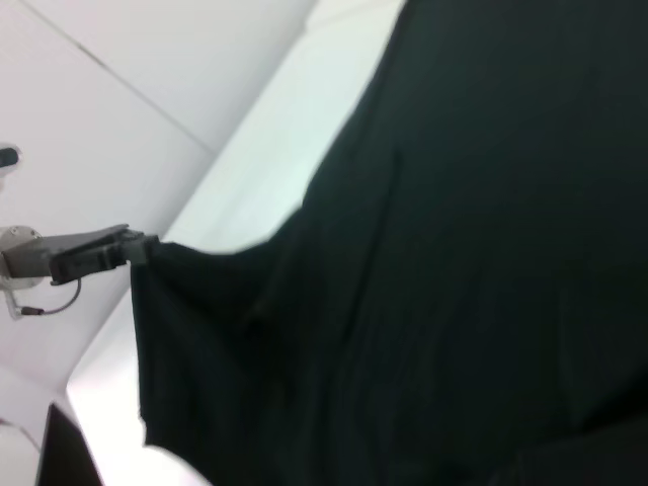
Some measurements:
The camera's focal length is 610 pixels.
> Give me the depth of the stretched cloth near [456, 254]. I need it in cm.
39.9 cm or so.
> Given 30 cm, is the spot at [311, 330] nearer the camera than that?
no
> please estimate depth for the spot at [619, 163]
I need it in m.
Around 0.344 m.
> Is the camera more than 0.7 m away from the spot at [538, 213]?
no
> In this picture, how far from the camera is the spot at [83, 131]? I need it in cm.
The camera is 81.8 cm from the spot at [83, 131].
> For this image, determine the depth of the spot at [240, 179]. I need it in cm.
I'd estimate 76.1 cm.
